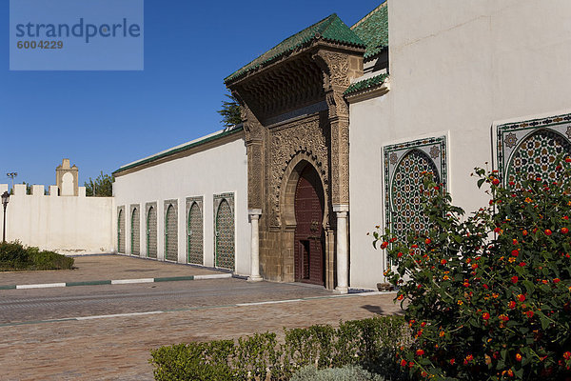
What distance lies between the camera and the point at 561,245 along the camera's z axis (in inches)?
123

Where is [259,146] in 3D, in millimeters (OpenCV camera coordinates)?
(-675, -1142, 14672)

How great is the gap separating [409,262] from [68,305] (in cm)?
849

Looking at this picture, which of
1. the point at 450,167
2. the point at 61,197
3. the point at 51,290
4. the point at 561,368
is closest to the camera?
the point at 561,368

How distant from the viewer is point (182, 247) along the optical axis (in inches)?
784

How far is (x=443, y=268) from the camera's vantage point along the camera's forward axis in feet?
11.6

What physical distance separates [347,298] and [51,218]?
20.8 meters

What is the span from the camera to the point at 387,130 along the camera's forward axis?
1058 cm

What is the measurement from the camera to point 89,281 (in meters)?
14.6

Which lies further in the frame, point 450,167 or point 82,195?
point 82,195

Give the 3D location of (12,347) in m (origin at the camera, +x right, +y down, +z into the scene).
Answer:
(-3.05, 1.75, 6.35)

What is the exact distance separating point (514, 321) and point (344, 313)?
17.8ft

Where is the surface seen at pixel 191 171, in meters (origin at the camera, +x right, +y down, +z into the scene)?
(-3.20, -0.63, 19.42)

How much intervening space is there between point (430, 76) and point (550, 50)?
218 centimetres

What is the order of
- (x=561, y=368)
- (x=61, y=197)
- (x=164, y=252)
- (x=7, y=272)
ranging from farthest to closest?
1. (x=61, y=197)
2. (x=164, y=252)
3. (x=7, y=272)
4. (x=561, y=368)

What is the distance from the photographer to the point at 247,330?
713 cm

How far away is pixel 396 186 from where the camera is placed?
10336 mm

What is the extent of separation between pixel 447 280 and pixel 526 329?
56cm

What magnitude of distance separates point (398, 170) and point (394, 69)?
1901 mm

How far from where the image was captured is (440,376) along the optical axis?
10.9ft

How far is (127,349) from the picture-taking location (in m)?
6.14

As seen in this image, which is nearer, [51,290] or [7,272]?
[51,290]

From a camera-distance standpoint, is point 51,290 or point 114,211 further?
point 114,211
